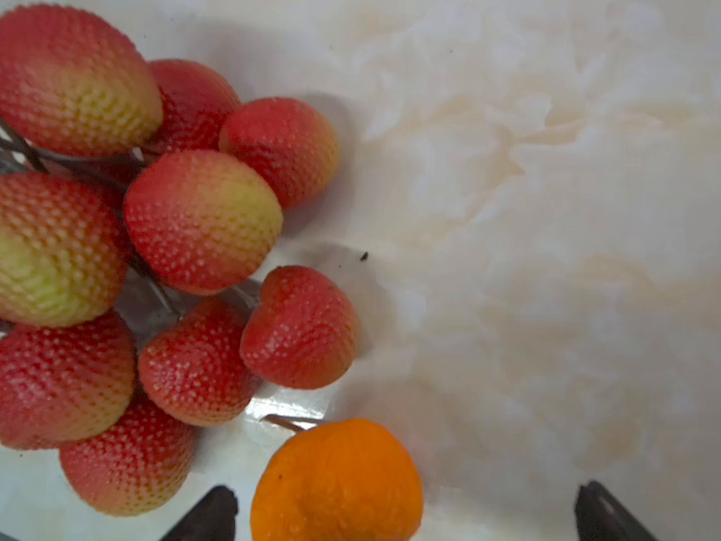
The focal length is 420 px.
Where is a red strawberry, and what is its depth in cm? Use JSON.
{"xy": [303, 326], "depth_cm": 12.7}
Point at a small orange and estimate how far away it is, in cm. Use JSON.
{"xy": [337, 503], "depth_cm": 11.5}
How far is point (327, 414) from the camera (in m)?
0.16
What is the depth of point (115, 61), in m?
0.11
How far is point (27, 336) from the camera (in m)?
0.12
